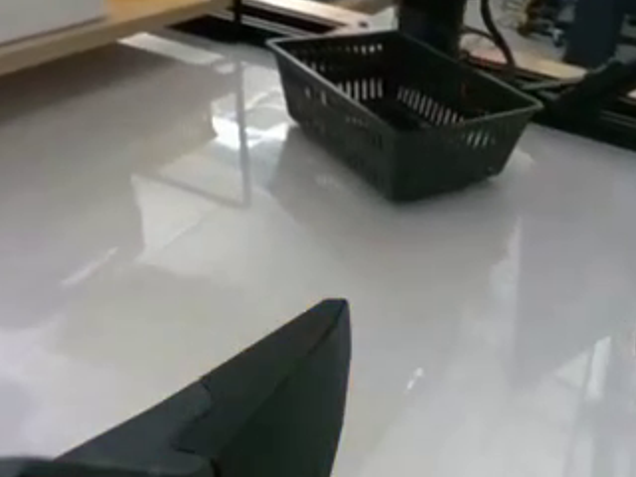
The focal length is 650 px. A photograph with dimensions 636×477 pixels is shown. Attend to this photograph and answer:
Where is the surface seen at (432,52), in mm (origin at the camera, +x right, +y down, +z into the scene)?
(83, -135, 458)

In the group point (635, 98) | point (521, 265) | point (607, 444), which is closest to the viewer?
point (607, 444)

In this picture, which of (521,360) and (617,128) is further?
(617,128)

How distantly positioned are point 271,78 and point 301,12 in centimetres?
13.4

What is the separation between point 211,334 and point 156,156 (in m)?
0.168

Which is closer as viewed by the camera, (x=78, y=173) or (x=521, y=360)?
(x=521, y=360)

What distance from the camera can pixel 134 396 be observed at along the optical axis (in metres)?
0.269

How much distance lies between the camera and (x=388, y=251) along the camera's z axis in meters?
0.357

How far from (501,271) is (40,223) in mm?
242

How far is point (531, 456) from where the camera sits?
24.9 cm

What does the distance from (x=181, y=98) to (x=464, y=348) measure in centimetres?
30.8

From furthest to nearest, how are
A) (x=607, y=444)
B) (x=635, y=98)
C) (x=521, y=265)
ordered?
(x=635, y=98)
(x=521, y=265)
(x=607, y=444)

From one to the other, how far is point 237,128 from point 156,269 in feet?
0.540

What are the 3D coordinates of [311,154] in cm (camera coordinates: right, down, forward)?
(-0.3, -5.8, 44.4)

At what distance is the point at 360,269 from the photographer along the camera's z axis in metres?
0.342

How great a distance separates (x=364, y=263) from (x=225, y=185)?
107 mm

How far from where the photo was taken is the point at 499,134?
37.7 cm

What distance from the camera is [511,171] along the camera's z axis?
1.437 ft

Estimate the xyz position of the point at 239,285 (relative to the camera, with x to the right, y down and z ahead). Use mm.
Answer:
(-36, 22, 327)

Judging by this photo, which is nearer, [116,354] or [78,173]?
[116,354]

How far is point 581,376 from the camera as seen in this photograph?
0.932 feet

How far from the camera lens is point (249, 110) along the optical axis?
0.495 metres

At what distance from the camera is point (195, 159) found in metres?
0.425
